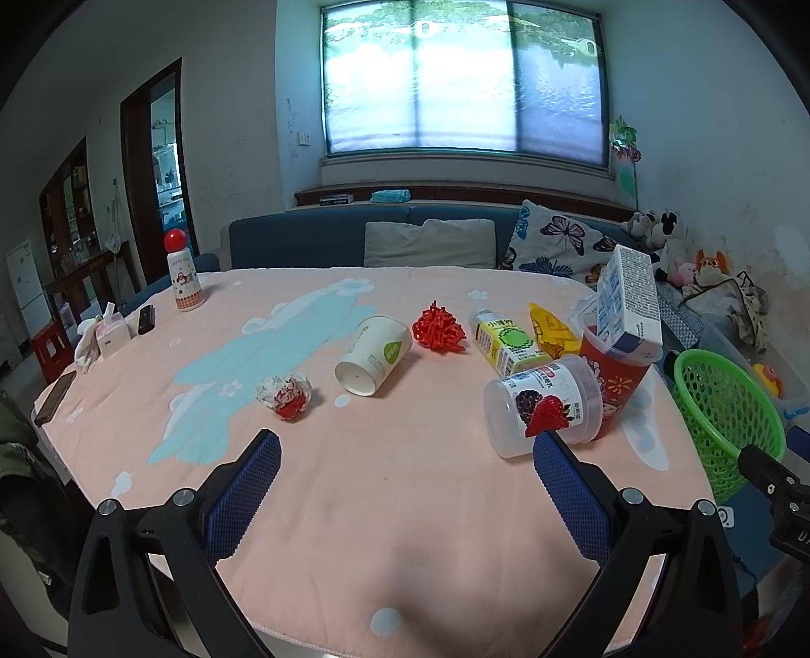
Find the true width of the white paper cup seen at <380, 343>. (Unit: cm) 5 centimeters.
Could you estimate how far the white paper cup seen at <380, 343> is from the camera? (Unit: cm) 35 centimeters.
What is the length of the white paper cup seen at <380, 343> at its widest or tallest, whichever is longer? (Unit: cm) 10 centimeters.
